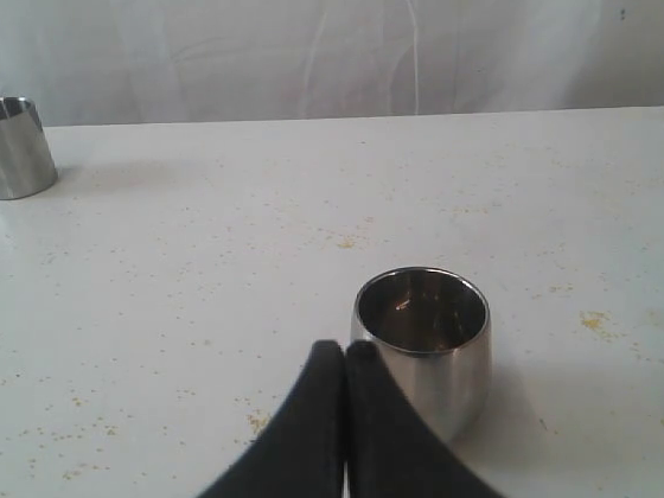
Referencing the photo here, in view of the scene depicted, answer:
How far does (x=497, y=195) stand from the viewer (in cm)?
53.4

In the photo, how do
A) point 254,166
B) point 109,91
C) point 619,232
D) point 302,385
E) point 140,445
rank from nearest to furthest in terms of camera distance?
point 302,385
point 140,445
point 619,232
point 254,166
point 109,91

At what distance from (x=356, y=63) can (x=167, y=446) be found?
56.4 centimetres

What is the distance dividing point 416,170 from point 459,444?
0.33 m

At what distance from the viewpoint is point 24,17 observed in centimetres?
73.1

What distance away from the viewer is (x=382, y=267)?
442 mm

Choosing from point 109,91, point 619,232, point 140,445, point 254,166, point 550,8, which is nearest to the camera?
point 140,445

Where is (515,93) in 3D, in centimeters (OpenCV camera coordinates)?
(24.0, -20.5, 76.0)

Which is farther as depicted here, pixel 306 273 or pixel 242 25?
pixel 242 25

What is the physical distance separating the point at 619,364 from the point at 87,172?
52.4cm

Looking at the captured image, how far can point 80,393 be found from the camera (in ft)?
1.16

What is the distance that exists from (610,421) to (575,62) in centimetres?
54.7

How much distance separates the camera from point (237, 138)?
679 millimetres

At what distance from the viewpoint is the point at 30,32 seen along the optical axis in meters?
0.74

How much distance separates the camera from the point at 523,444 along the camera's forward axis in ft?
1.01

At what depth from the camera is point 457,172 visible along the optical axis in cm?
57.8

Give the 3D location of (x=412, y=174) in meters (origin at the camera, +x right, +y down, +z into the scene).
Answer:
(0.080, -0.074, 0.577)

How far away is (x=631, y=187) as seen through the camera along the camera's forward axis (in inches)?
21.06

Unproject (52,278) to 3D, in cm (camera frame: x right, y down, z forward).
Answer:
(-21.3, 2.2, 45.2)

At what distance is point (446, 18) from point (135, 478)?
624mm

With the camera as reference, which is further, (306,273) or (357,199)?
(357,199)

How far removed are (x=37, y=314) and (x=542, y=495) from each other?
1.118 feet

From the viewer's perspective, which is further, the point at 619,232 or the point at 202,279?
the point at 619,232
